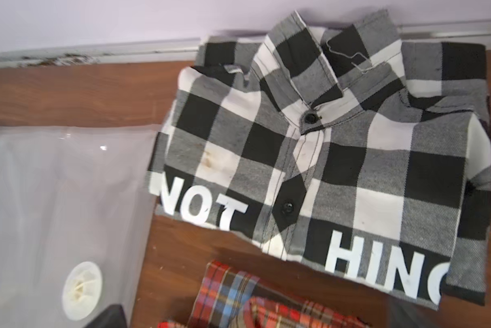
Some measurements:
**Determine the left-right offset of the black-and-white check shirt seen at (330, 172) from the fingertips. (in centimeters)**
right 8.8

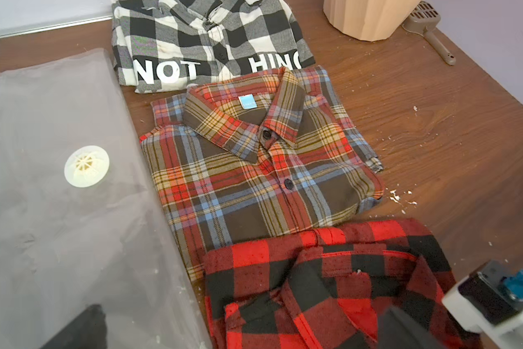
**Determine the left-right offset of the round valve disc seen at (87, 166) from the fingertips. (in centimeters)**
left 19.0

